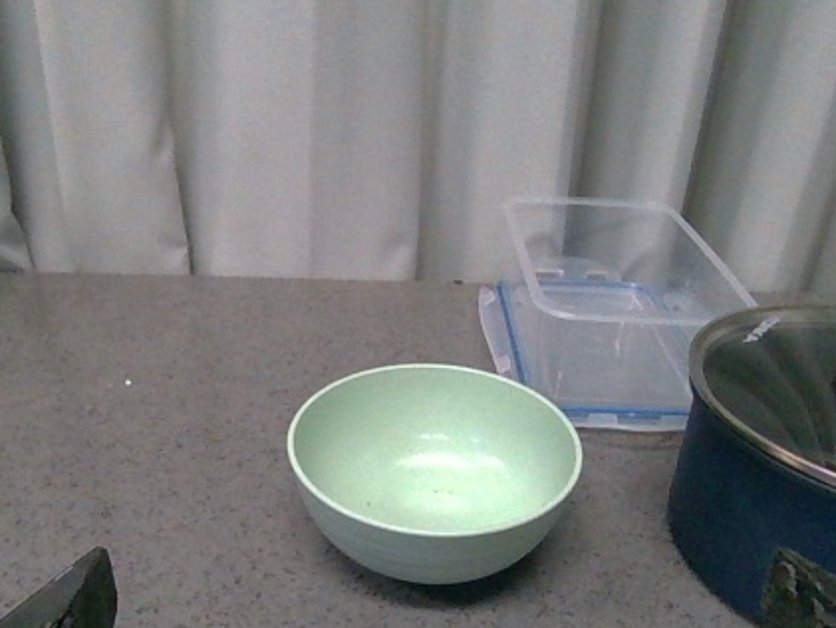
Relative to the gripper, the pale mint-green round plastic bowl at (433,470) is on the right.
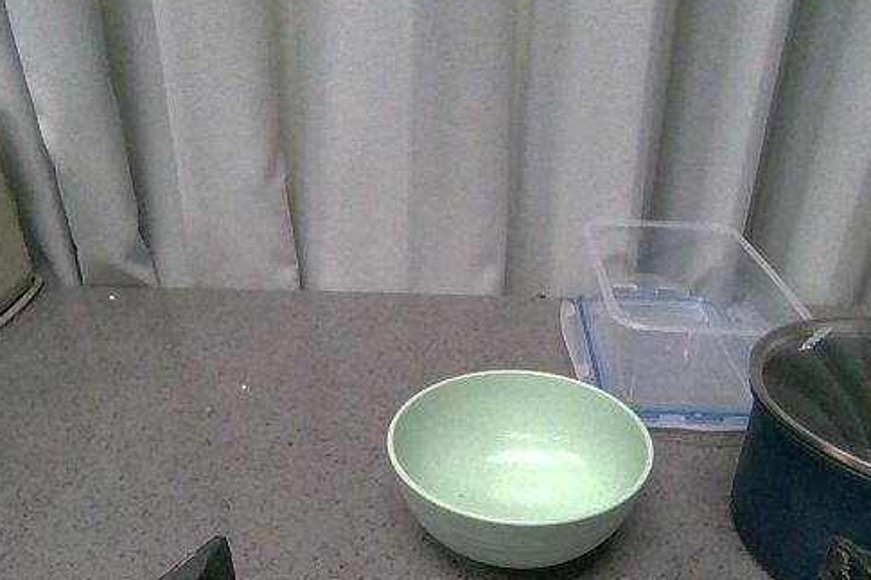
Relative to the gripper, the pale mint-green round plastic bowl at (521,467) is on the right.
